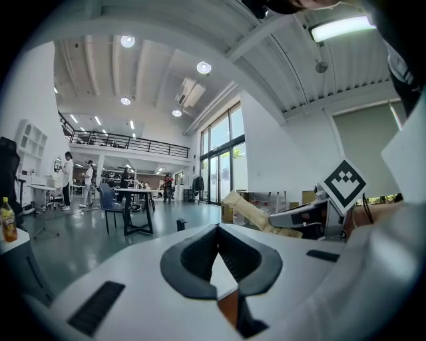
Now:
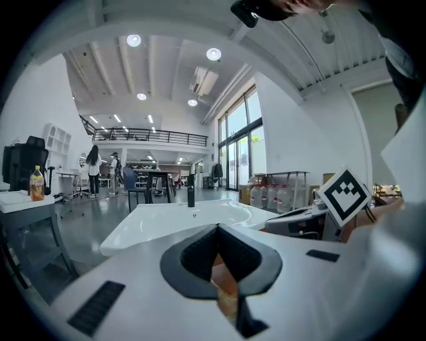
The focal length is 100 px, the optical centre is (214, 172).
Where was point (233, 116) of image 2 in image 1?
[216, 130]
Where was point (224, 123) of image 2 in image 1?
[207, 136]
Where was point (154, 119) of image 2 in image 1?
[135, 126]
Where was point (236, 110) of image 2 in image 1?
[219, 124]
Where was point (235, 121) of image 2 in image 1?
[217, 135]
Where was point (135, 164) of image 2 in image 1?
[112, 173]
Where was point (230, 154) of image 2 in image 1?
[212, 167]
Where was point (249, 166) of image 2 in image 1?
[231, 181]
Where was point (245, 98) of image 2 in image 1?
[229, 113]
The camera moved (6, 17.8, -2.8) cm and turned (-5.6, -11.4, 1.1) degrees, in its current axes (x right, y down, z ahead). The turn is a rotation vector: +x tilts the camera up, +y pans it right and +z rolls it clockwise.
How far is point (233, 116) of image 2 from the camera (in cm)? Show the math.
In image 1: (216, 130)
Lens distortion: too large to triangulate
Depth ≈ 455.7 cm
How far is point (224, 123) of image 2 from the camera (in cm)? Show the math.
In image 1: (207, 136)
Lens distortion: small
Without the rotation = (207, 136) rotated by (5.6, 11.4, -1.1) degrees = (226, 124)
Parallax in x = 226 − 224 = 2 px, too small to triangulate
Depth ≈ 536.7 cm
